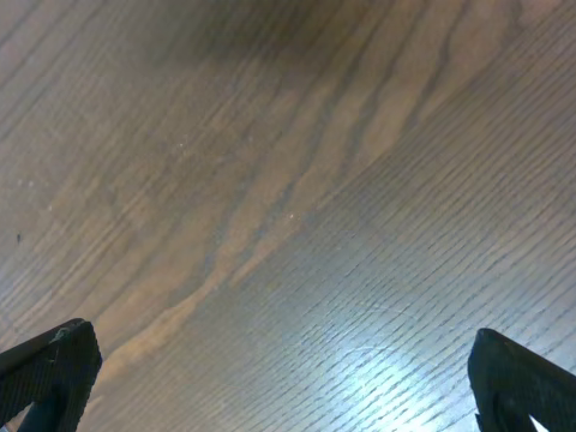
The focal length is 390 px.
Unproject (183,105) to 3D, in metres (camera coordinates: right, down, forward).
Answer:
(-0.068, -0.072, 0.249)

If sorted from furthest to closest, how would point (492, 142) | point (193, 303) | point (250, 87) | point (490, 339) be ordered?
point (193, 303)
point (250, 87)
point (492, 142)
point (490, 339)

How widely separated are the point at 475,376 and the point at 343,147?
15.8 cm

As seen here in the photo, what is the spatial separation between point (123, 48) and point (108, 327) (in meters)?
0.195

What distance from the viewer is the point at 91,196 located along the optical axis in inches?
10.64

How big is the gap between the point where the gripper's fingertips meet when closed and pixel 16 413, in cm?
5.4

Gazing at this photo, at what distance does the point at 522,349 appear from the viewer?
3.13 inches

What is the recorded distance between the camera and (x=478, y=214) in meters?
0.219

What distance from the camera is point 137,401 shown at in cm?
28.1

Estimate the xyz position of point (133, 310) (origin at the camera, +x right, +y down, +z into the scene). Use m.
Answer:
(-0.110, 0.067, 0.273)

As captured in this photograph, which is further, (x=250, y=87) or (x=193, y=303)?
(x=193, y=303)

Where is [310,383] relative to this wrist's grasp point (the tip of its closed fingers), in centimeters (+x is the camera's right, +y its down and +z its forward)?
(1.7, 7.3, 15.6)

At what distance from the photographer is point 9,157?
282 mm

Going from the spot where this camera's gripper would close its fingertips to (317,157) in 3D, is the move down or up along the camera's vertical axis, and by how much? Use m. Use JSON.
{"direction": "up", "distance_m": 0.069}

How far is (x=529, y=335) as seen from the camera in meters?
0.220

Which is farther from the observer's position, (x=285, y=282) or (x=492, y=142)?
(x=285, y=282)

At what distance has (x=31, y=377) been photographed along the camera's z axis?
7.3cm

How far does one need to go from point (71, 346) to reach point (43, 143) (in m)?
0.241

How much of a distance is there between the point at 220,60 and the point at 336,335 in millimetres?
186

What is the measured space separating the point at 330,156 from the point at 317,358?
0.127 m

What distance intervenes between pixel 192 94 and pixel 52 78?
109 millimetres

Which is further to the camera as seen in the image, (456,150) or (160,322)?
(160,322)

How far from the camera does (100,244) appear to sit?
27.3cm

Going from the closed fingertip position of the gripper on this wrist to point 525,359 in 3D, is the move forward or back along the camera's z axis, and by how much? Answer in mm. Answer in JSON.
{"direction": "back", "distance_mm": 18}

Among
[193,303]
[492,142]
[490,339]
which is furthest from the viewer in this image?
[193,303]

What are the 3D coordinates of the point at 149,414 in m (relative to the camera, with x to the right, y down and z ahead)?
(-0.101, 0.145, 0.281)

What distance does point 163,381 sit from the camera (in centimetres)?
27.5
